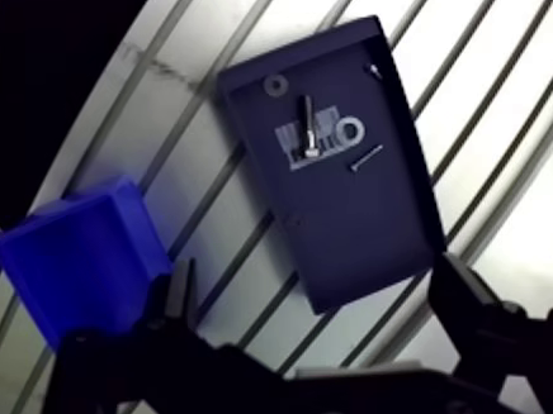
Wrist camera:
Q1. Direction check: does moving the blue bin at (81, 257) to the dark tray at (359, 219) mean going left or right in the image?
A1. right

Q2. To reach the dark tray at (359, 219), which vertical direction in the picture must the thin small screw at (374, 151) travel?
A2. down

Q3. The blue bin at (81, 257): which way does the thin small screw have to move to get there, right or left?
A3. left

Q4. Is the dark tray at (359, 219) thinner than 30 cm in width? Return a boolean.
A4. true

